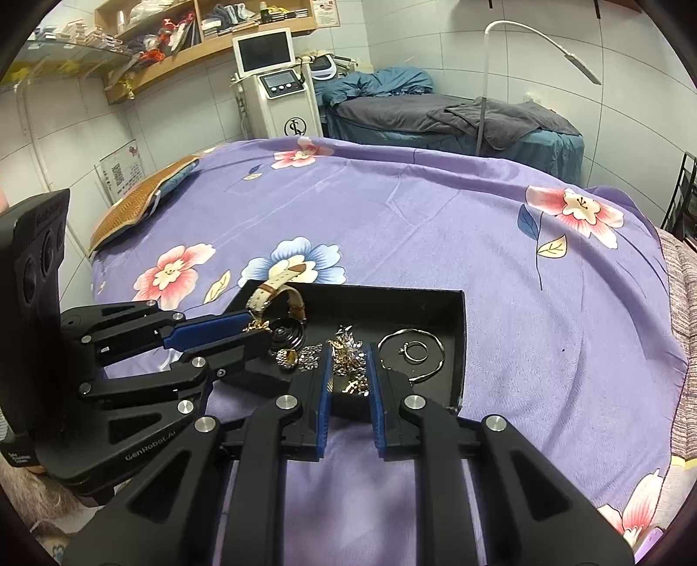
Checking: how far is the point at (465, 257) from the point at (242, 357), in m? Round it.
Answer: about 0.24 m
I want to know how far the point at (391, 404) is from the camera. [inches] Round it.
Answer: about 3 in
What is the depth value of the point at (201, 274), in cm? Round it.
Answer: about 33 cm
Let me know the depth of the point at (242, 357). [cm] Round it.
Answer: about 13 cm
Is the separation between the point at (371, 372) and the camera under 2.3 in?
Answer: no
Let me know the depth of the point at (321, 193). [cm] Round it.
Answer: about 45 cm
